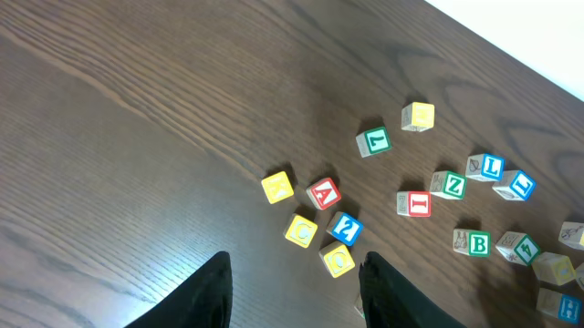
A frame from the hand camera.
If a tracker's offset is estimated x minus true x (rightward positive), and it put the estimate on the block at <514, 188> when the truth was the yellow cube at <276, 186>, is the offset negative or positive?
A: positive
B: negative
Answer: A
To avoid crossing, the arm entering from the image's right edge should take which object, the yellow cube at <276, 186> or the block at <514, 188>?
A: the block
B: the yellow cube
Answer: A
